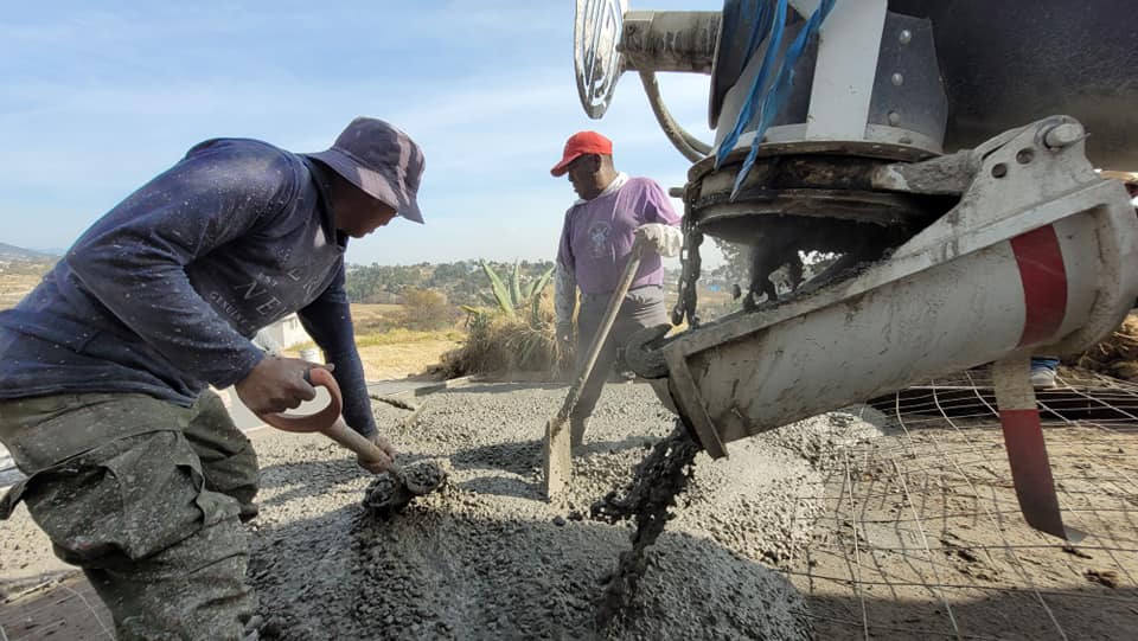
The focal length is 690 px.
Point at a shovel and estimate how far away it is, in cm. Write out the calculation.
Location: (561, 421)
Edges: (547, 497), (637, 241)
Apparent size = √((637 − 547)² + (497 − 241)²) = 271 px
Actual size ≈ 130.3 cm
Distance from the camera = focal length × actual size / apparent size = 690 × 130.3 / 271 = 331.8 cm
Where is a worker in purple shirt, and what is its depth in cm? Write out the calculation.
Location: (607, 257)
Edges: (579, 447), (612, 143)
Apparent size = √((612 − 579)² + (447 − 143)²) = 306 px
Actual size ≈ 174.1 cm
Distance from the camera = focal length × actual size / apparent size = 690 × 174.1 / 306 = 392.6 cm
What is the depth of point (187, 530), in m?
1.771
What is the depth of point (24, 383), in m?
1.781
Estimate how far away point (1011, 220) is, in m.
1.494
